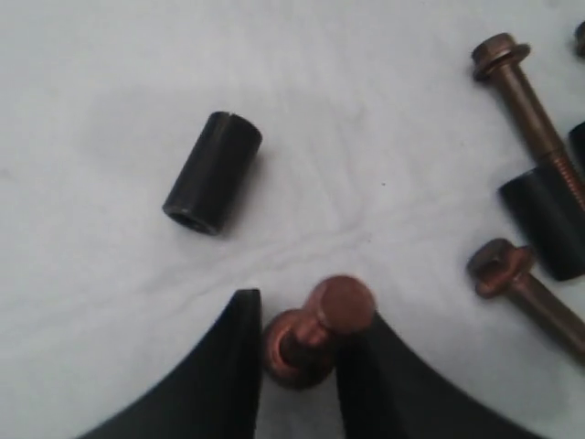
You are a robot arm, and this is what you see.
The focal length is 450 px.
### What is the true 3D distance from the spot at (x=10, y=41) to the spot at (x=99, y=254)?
Somewhere around 3.1 inches.

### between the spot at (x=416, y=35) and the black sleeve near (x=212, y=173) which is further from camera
That would be the spot at (x=416, y=35).

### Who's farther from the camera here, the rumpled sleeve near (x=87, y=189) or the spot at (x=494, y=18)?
I don't see the rumpled sleeve anywhere in the frame.

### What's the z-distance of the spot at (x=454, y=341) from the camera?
Close to 5.2 inches.

